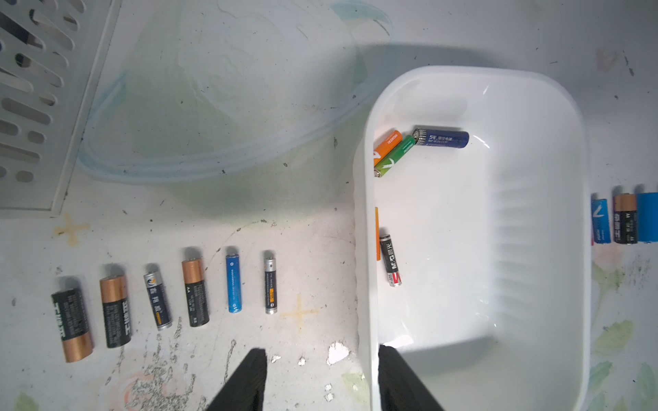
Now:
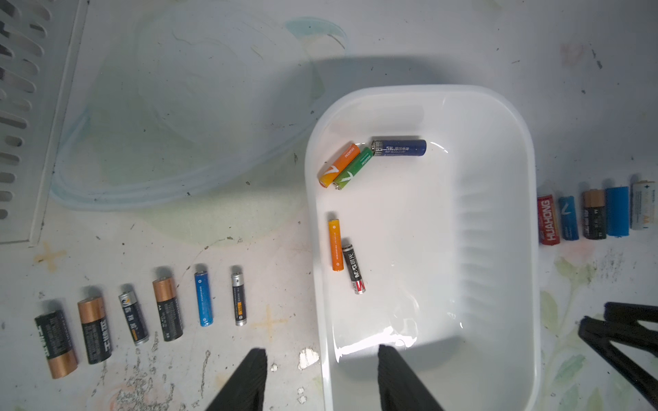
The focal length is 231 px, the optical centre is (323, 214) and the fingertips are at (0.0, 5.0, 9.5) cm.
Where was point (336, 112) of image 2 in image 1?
[396, 89]
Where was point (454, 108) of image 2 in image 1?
[506, 98]
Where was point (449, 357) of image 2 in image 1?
[481, 356]
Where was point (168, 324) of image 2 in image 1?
[195, 308]
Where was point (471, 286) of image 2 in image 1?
[507, 284]
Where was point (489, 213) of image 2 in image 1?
[530, 209]
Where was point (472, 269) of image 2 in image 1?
[509, 267]
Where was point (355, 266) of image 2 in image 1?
[393, 257]
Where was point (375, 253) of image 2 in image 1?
[411, 245]
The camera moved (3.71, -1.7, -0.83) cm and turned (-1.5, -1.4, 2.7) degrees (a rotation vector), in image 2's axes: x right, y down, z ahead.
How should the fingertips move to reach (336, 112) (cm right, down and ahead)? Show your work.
Match in image 1: (396, 89)
Lens distortion: small
Without the rotation = (396, 89) rotated by (1.5, 1.4, -2.7) degrees = (397, 77)
Shift in x = 397 - 336 = 61 px
Pixels from centre = 397 - 323 = 74 px
Depth = (focal length * move right - pixels from centre * move ahead) / shift = (231 * 3.71 - 74 * (-0.83)) / 61 = (857.01 - (-61.42)) / 61 = 918.43 / 61 = 15.1 cm
Right of the camera ~ 0.8 cm
Down from the camera ~ -6.2 cm
From the fingertips = (right, down, depth) - fingertips = (0.8, -6.2, 15.1) - (0.0, 5.0, 9.5) = (0.8, -11.2, 5.6) cm
Would closing now pinch that exact spot? no
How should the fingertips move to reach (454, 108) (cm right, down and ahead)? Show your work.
Match in image 1: (506, 98)
Lens distortion: small
Without the rotation = (506, 98) rotated by (1.5, 1.4, -2.7) degrees = (512, 79)
Shift in x = 512 - 454 = 58 px
Pixels from centre = 512 - 323 = 189 px
Depth = (focal length * move right - pixels from centre * move ahead) / shift = (231 * 3.71 - 189 * (-0.83)) / 58 = (857.01 - (-156.87)) / 58 = 1013.88 / 58 = 17.5 cm
Right of the camera ~ 10.0 cm
Down from the camera ~ -7.5 cm
From the fingertips = (right, down, depth) - fingertips = (10.0, -7.5, 17.5) - (0.0, 5.0, 9.5) = (10.0, -12.5, 8.0) cm
Would closing now pinch that exact spot? no
